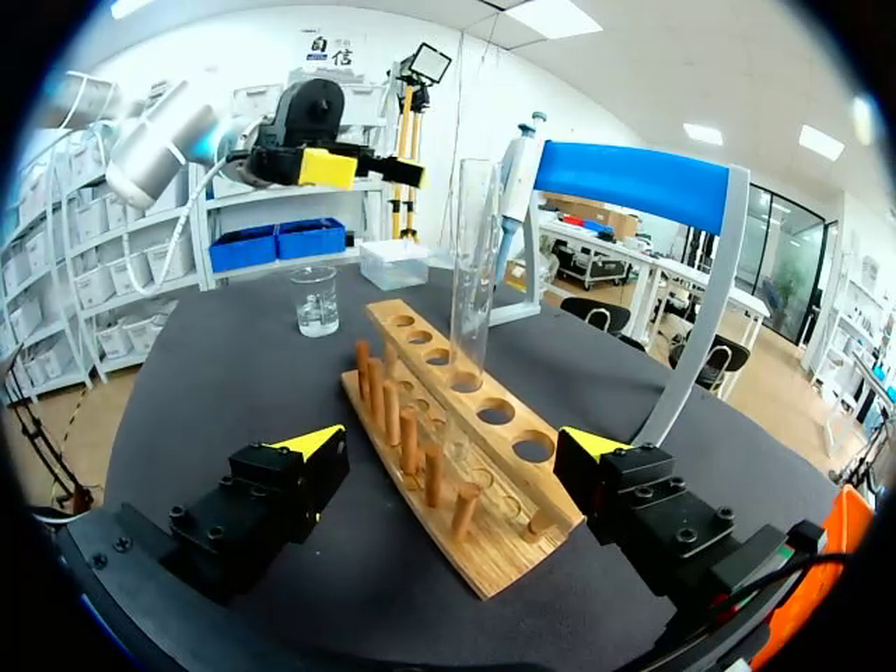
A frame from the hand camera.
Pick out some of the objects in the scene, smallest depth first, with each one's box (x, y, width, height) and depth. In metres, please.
- wooden test tube rack: [342, 300, 240, 299]; 0.196 m
- glass beaker: [290, 266, 49, 71]; 0.335 m
- clear plastic box: [360, 239, 70, 52]; 0.523 m
- black chair: [560, 297, 70, 39]; 1.070 m
- blue plastic bin: [210, 225, 67, 47]; 1.341 m
- blue plastic bin: [277, 217, 69, 42]; 1.522 m
- white metal shelf: [213, 248, 147, 32]; 1.702 m

